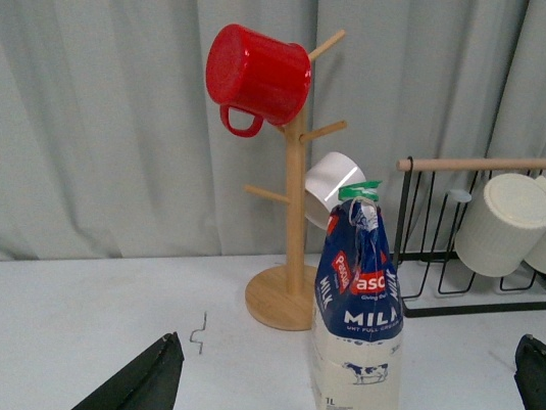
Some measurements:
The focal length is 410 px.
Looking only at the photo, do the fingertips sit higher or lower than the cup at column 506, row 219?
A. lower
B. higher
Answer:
A.
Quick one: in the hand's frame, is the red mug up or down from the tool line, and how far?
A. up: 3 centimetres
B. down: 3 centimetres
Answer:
A.
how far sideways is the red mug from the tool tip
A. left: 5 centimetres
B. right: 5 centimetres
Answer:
A.
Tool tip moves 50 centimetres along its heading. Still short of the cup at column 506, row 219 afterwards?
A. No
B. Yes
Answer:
A.
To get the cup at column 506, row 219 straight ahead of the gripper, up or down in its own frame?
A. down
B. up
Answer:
A.
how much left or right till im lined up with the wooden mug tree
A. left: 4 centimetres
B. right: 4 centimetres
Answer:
A.
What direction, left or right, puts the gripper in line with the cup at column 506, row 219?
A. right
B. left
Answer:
A.
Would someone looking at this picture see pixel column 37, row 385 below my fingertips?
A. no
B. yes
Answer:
B.
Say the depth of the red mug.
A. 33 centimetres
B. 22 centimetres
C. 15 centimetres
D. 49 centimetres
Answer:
A.
